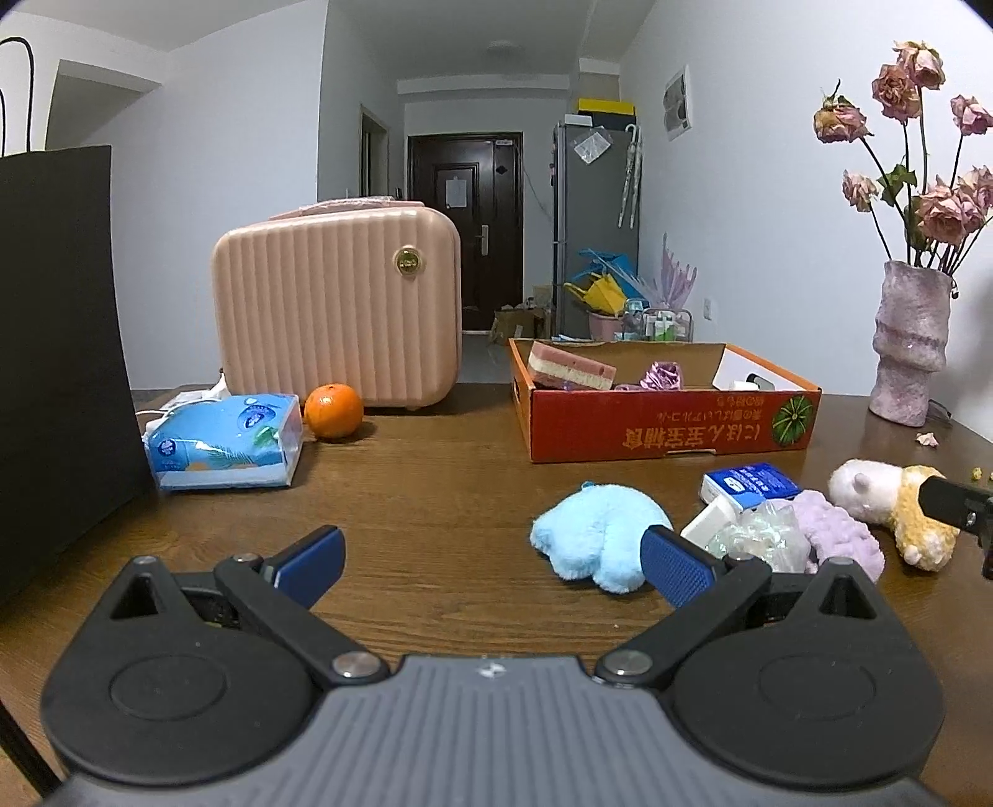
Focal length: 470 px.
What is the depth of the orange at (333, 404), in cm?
49.6
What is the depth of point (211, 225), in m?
2.406
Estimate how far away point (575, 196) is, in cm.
276.2
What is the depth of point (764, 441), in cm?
43.1
